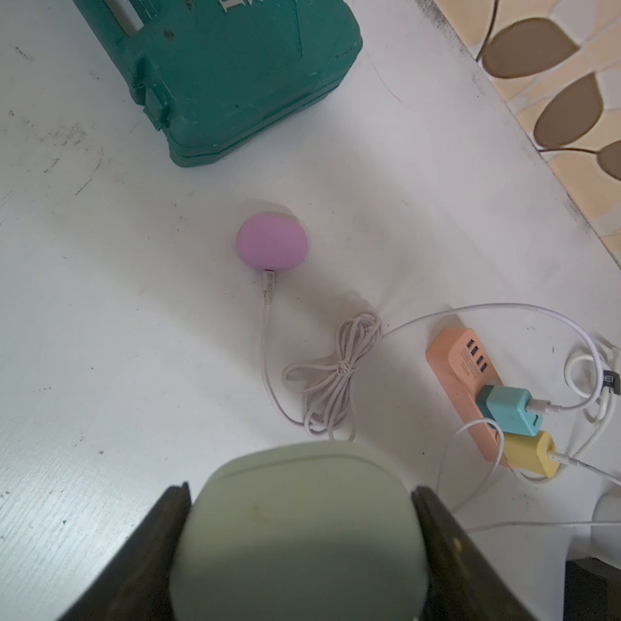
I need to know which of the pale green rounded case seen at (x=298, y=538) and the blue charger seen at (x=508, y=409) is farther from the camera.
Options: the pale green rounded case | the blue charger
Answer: the blue charger
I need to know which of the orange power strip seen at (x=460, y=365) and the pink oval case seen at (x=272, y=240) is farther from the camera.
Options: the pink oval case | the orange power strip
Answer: the orange power strip
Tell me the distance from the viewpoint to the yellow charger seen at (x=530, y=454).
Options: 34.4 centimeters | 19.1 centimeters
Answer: 34.4 centimeters
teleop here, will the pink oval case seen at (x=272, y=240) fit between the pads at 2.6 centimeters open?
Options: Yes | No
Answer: No
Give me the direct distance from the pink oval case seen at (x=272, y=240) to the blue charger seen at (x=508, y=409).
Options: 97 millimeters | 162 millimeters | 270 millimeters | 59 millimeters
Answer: 270 millimeters
